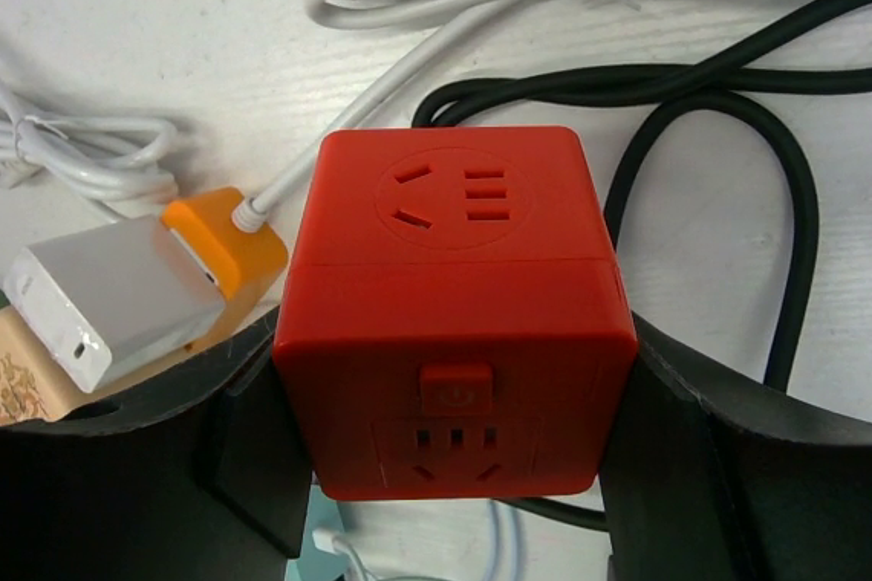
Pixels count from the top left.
Would a hand coming straight in from the right edge of the frame pass the orange socket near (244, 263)'s horizontal position before reaching the red cube near (455, 352)'s?
no

In a mirror-image copy of this photo, is the red cube near (455, 352) to the right or left of the plug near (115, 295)?
left

Which way must the camera pan, left or right, for the orange socket to arrive at the middle of the frame?
left

Suppose the robot wants the plug dead centre in its view. Should it rotate the camera right or left?
left

If an ultrasonic sensor beside the lens pinged both, which echo would return last: the orange socket or the red cube near (455, 352)?
the orange socket

